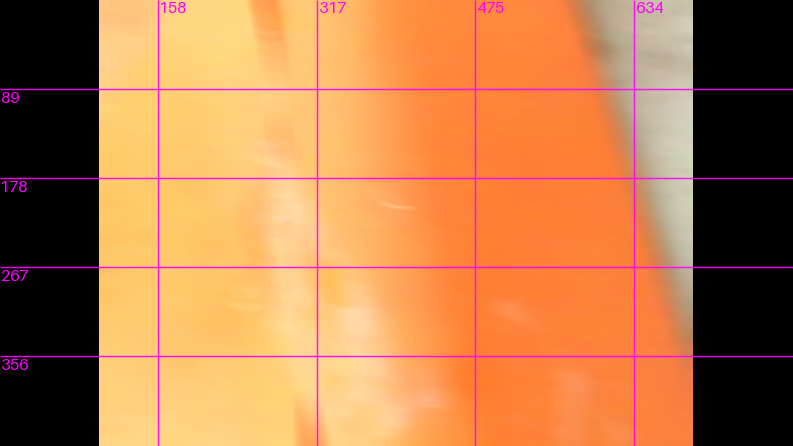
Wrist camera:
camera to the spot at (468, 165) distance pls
Around 154 millimeters.
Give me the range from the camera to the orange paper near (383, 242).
Around 144 millimeters.
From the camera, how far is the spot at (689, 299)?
Around 175 millimeters.
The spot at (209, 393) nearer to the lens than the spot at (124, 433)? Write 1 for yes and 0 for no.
1
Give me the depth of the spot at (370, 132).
Around 150 millimeters.
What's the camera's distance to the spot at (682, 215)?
Around 177 millimeters.
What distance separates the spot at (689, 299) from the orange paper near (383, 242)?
Around 66 millimeters.
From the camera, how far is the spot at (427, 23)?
Around 161 millimeters.
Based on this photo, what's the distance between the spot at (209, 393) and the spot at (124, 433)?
Around 41 millimeters.
